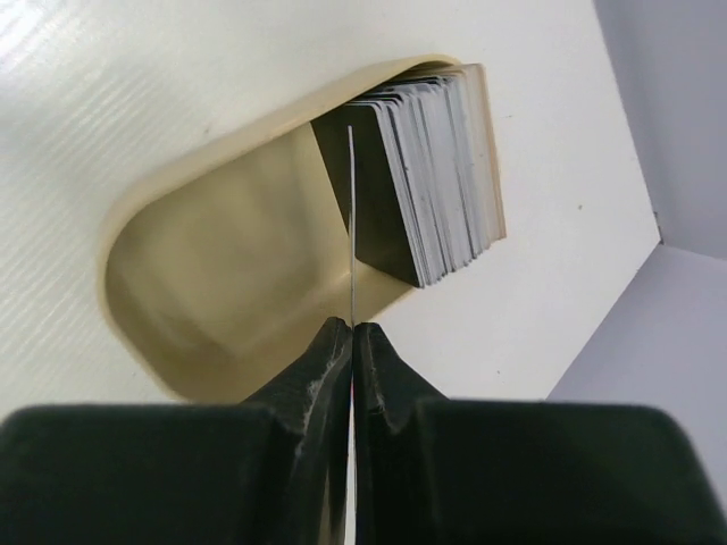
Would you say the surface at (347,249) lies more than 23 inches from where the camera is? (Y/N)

N

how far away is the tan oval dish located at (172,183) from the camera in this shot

7.4 inches

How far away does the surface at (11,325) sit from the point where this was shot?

7.3 inches

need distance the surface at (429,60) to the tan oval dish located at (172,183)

5.7 inches

